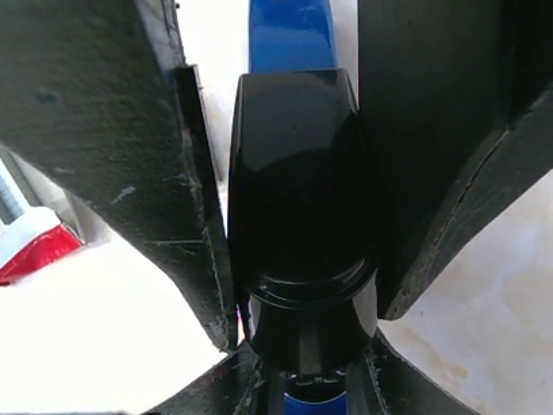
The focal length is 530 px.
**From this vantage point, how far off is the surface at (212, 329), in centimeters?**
Roughly 10.8 centimeters.

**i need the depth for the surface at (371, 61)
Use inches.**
The depth is 4.1 inches.

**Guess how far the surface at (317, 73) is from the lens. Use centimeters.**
Looks like 11.7 centimeters.

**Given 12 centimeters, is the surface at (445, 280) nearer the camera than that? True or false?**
false

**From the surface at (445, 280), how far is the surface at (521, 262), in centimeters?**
roughly 3.0 centimeters

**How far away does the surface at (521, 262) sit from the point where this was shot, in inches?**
Maybe 7.6 inches.

